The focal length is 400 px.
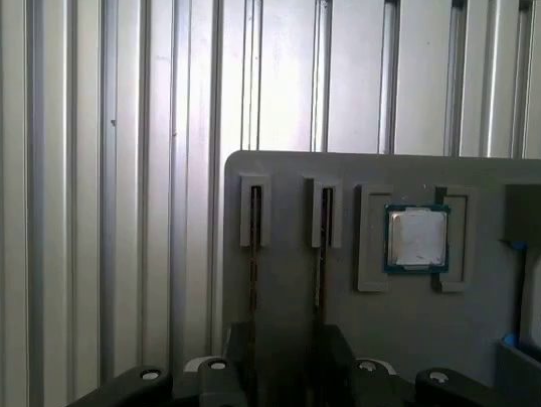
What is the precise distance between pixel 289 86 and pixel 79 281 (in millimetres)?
162

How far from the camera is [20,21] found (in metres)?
0.213

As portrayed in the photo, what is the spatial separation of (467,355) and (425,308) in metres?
0.038

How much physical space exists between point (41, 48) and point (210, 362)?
0.653 feet

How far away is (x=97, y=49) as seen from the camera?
8.54 inches

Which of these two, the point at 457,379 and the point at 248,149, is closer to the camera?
the point at 457,379

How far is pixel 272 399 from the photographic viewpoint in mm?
222

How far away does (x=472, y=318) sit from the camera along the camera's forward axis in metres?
0.232

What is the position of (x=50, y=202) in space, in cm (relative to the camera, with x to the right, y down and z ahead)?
(-12.4, 0.0, 21.8)

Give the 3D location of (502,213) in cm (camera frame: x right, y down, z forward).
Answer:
(13.2, 0.6, 23.0)

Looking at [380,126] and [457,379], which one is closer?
[457,379]

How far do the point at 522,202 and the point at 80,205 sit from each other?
0.242m

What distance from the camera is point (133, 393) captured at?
0.305ft

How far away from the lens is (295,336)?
22.2 centimetres

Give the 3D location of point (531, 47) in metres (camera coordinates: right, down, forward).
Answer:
(0.152, -0.091, 0.237)

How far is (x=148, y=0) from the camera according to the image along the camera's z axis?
219 millimetres

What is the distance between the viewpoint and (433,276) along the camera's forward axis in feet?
0.748

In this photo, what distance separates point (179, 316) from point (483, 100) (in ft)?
0.713

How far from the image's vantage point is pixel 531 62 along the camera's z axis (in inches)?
9.34

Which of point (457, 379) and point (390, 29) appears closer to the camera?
point (457, 379)

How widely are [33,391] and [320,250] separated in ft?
0.605
